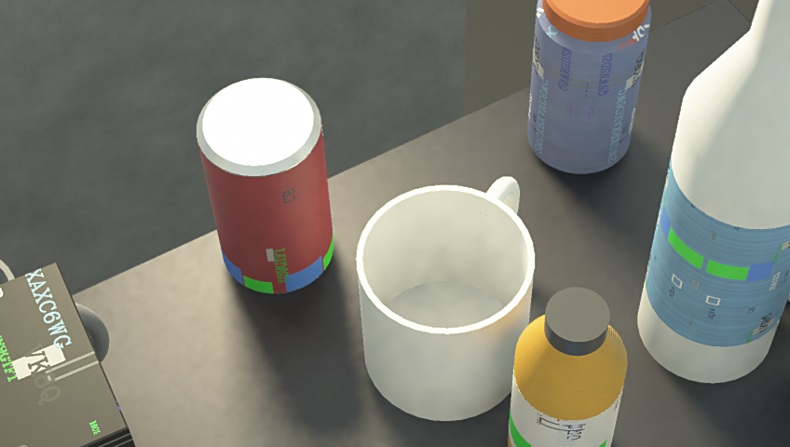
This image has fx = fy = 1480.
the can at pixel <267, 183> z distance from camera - 77.1cm
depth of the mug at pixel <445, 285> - 85.8cm
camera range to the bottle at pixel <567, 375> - 70.3cm
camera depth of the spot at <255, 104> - 78.6cm
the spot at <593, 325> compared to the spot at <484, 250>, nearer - The spot at <593, 325>
